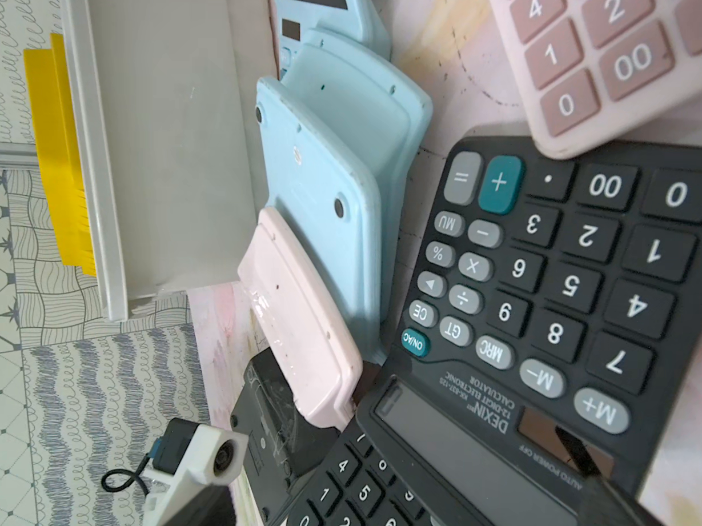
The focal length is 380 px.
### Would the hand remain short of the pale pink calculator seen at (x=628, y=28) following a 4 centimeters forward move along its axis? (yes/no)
Yes.

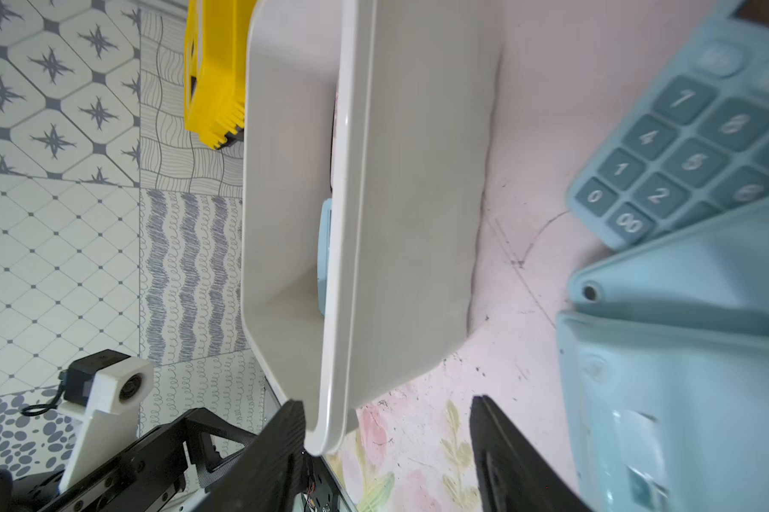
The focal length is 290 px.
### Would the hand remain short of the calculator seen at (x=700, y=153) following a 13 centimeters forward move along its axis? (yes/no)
No.

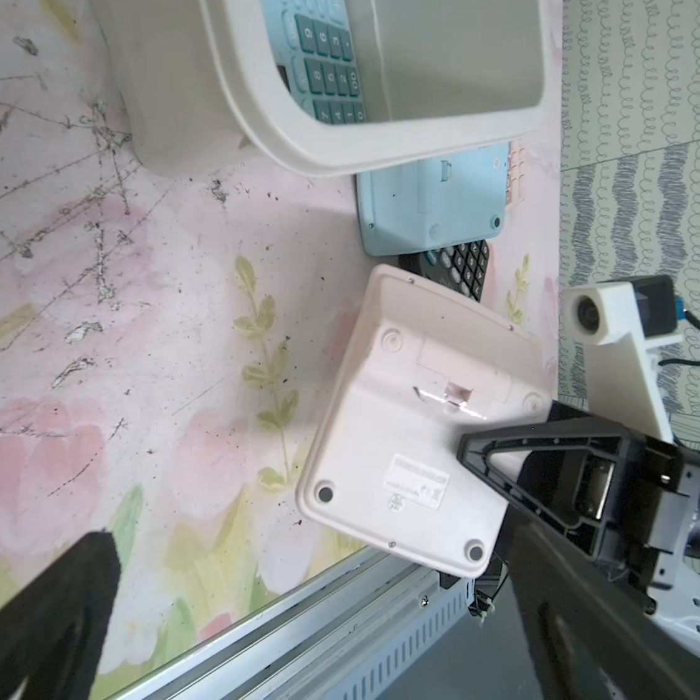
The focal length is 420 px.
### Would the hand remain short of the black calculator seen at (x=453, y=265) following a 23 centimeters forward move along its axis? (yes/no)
Yes.

